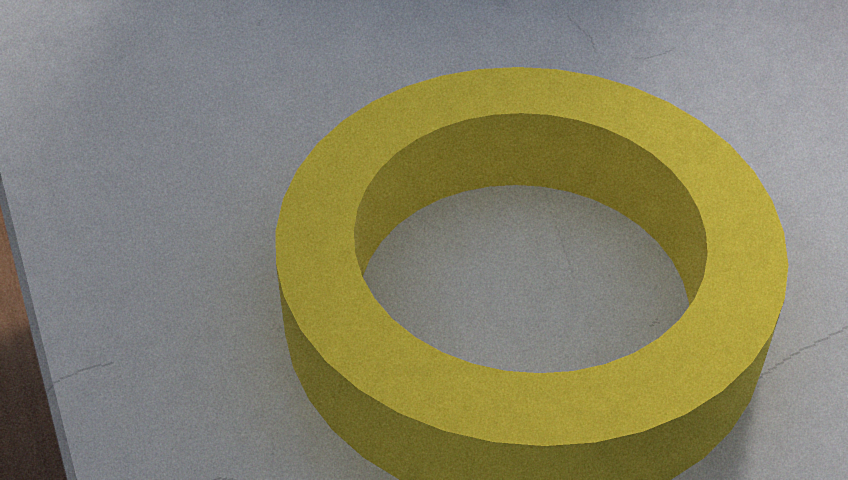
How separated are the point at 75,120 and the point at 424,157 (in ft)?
0.323

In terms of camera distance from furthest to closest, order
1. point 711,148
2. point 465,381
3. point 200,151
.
point 200,151 → point 711,148 → point 465,381

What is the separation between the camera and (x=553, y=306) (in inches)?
11.58

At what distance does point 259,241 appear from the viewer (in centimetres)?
30.8

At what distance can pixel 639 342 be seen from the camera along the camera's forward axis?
0.287 m

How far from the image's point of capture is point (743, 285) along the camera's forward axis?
0.267 metres

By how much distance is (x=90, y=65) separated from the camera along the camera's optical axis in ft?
1.154

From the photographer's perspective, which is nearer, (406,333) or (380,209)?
(406,333)

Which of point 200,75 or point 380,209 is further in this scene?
point 200,75

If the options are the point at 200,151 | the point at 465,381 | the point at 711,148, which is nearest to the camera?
the point at 465,381

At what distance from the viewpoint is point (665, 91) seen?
0.345m

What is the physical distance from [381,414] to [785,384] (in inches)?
3.61

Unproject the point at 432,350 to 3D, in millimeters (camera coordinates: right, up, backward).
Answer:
(2, -22, -255)

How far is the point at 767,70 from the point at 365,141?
122mm

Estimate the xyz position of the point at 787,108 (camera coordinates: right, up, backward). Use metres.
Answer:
(0.096, 0.035, -0.340)

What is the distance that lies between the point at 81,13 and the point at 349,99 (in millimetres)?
87

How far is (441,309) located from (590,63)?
9.7cm

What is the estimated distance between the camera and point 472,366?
0.829ft

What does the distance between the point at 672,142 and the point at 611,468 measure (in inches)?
3.31

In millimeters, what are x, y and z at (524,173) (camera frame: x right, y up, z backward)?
(25, 16, -317)

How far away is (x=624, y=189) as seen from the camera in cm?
30.8

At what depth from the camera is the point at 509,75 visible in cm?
31.2
